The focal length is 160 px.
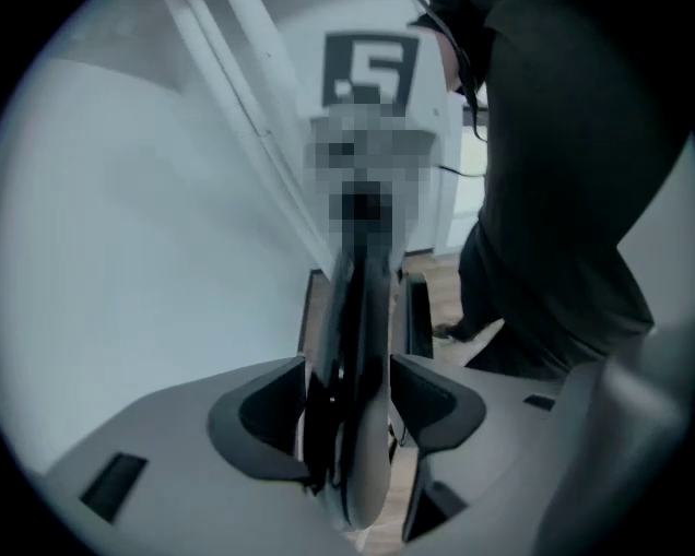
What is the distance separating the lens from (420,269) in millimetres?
1275

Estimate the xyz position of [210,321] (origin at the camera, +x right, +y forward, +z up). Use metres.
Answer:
(-0.564, 0.555, -0.179)

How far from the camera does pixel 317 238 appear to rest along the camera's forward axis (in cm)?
83.7

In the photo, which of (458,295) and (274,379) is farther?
(458,295)

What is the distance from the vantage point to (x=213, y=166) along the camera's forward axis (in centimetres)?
60.6

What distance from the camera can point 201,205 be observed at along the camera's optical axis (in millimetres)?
563

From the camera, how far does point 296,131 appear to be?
0.461 meters

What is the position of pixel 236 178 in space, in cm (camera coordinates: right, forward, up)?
(-60.6, 72.6, 54.5)

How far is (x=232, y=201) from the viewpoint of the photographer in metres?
0.735

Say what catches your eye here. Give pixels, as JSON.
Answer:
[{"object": "chair", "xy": [364, 315]}]

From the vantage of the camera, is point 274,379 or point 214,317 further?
point 214,317

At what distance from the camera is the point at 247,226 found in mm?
835

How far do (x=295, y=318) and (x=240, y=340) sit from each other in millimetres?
499

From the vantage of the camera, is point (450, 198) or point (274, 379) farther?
point (450, 198)

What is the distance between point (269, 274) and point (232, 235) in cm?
32.8

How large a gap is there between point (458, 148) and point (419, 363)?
1.054m

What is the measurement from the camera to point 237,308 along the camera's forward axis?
27.80 inches

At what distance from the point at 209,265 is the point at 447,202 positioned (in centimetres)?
134.5
